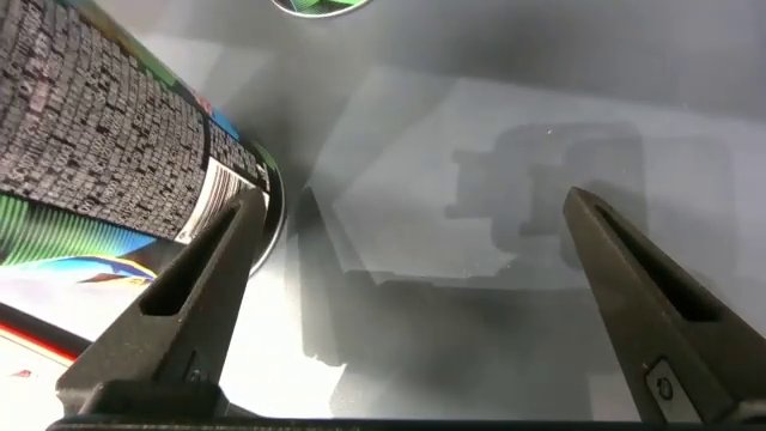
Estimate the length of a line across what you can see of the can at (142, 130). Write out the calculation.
True span ≈ 6.4 cm
Edges: (142, 46), (142, 283)
Span in the image = 283 − 46 = 237 px
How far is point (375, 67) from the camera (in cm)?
16.0
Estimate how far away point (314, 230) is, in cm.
14.3
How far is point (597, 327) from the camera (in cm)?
11.8
